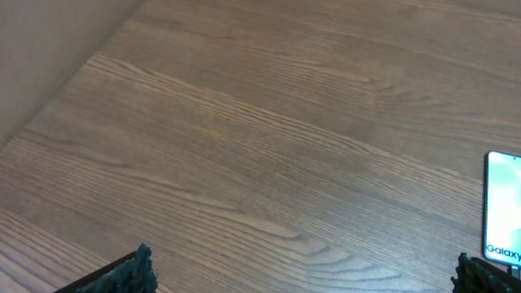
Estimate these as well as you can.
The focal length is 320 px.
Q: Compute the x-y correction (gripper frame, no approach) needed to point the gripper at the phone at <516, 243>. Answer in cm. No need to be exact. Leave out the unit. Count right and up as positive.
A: (+26, -20)
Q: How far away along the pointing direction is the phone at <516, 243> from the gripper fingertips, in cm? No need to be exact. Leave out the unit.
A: 24
